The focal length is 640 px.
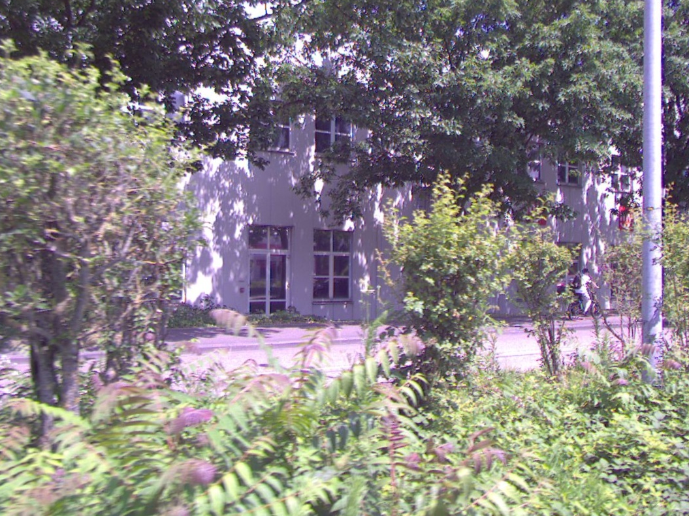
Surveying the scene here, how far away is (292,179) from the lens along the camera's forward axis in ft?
87.7

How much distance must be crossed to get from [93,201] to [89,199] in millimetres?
34

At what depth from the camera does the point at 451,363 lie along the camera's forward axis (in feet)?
13.9

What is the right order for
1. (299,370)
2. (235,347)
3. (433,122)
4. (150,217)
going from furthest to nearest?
(433,122)
(235,347)
(299,370)
(150,217)

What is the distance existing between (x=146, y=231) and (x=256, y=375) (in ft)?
19.7

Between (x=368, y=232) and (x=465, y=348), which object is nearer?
(x=465, y=348)

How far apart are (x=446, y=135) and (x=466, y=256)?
46.3ft

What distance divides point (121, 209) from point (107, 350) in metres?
0.93

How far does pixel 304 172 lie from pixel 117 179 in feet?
70.4

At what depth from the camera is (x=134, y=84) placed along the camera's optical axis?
131 inches

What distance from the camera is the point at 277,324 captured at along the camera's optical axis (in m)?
16.3

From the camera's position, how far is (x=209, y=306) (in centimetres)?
247

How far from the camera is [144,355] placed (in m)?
3.63

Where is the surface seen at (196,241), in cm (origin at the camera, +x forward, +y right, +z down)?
(355, -83, -9)

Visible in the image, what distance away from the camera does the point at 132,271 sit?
346 cm

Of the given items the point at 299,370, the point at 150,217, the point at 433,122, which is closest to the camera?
the point at 150,217

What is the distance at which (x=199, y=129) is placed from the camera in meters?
15.3

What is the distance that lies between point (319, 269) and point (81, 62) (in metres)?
24.7

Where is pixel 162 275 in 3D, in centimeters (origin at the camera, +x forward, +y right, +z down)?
(359, -103, 10)

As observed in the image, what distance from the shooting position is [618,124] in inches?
813

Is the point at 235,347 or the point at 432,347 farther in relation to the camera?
the point at 235,347

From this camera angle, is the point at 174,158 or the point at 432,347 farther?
the point at 432,347

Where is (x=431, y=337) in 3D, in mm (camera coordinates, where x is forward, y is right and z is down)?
(4094, 549, 487)
